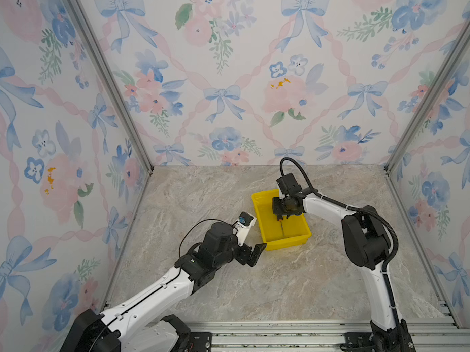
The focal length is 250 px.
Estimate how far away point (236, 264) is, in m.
0.921
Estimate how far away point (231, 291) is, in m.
0.863
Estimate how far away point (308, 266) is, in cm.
92.0
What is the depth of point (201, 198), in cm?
111.0
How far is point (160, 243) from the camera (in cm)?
97.8
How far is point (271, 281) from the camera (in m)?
0.883
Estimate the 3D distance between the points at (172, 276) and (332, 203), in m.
0.442
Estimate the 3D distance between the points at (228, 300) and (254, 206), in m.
0.357
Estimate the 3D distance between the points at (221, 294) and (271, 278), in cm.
18.3
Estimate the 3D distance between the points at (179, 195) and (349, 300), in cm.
79.3
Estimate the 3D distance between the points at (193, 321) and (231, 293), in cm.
14.6
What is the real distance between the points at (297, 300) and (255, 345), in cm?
19.1
